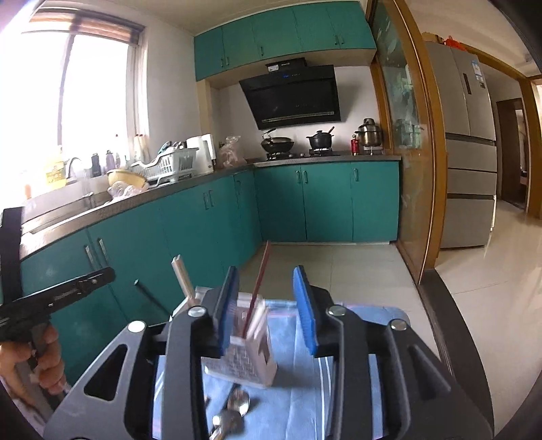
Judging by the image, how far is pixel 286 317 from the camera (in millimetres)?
449

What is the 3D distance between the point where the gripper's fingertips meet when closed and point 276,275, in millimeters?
1421

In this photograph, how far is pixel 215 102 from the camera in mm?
2041

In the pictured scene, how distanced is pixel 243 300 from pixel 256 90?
2.014 metres

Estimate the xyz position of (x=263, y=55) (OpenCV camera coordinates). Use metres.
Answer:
(-0.039, -1.515, 1.492)

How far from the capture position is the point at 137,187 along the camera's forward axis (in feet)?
3.039

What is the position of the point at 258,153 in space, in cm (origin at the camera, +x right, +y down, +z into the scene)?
(-10.0, -73.5, 223.3)

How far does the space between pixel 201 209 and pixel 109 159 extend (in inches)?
29.42

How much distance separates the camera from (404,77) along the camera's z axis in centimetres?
96.5

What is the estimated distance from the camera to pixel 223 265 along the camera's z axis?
132.9cm

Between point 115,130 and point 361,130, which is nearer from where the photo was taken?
point 115,130

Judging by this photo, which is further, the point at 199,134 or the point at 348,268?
the point at 199,134

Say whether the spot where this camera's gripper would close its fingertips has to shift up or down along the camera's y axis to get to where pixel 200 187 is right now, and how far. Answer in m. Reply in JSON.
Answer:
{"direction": "up", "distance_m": 0.219}

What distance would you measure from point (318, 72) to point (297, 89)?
0.275 m

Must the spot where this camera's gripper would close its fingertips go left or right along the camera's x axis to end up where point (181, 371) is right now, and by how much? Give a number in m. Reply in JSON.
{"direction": "left", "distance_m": 0.027}

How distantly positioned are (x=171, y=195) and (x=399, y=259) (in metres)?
1.655

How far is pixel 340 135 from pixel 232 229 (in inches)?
57.95

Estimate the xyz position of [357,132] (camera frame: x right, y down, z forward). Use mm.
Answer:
(890, -866, 1813)

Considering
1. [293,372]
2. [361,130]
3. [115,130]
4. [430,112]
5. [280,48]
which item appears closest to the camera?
[293,372]

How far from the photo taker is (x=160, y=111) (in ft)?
4.562

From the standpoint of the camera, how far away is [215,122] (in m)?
2.058

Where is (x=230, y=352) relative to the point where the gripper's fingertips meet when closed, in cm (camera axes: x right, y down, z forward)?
(-5.5, 15.7, 12.6)

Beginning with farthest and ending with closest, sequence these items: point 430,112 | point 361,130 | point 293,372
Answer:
point 361,130
point 430,112
point 293,372

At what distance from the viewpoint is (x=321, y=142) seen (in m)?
1.777

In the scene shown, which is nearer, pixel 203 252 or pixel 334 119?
pixel 203 252

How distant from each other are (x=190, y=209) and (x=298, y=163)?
1.011 meters

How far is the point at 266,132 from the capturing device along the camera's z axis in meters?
2.133
